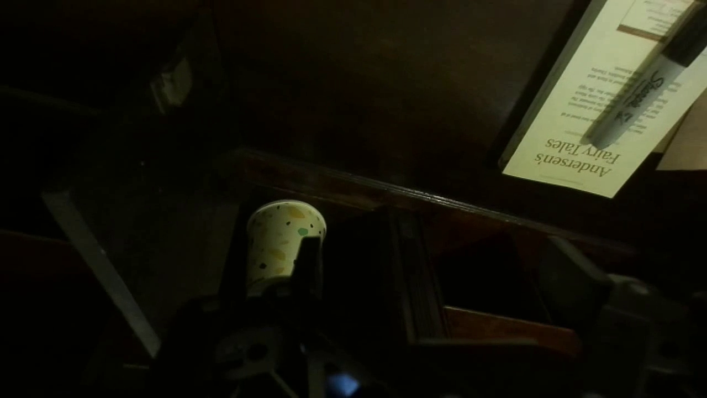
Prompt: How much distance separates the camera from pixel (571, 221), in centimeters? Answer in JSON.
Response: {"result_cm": 48.3}

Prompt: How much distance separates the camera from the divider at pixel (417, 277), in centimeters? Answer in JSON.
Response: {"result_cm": 37.2}

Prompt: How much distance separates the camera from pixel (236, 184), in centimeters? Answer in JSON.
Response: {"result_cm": 37.8}

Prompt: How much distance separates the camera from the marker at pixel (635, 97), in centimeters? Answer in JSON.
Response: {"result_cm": 33.9}

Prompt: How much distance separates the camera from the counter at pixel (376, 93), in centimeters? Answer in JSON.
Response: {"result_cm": 36.0}

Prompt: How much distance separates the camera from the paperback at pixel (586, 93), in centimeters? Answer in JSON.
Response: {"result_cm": 34.7}

